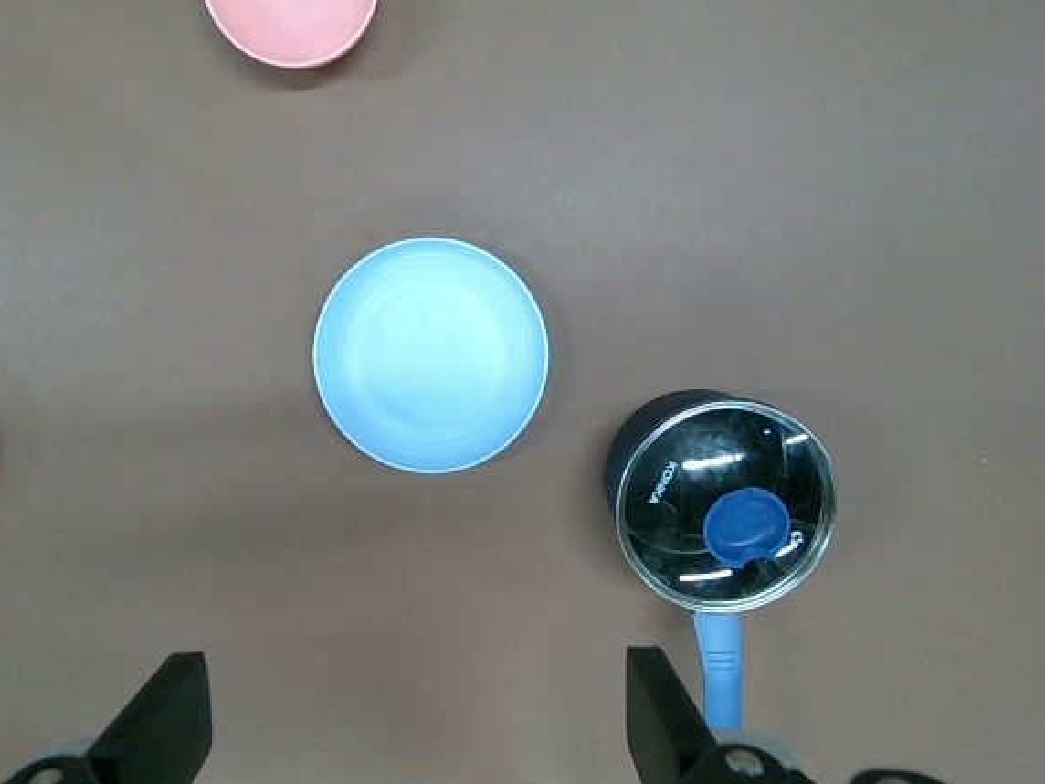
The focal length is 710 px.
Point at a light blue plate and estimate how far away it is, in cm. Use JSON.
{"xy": [430, 337], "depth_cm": 62.4}
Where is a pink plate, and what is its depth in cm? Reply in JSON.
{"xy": [287, 13], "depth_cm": 57.4}
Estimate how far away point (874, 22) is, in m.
0.571
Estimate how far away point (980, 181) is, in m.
0.590
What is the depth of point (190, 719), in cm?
13.9
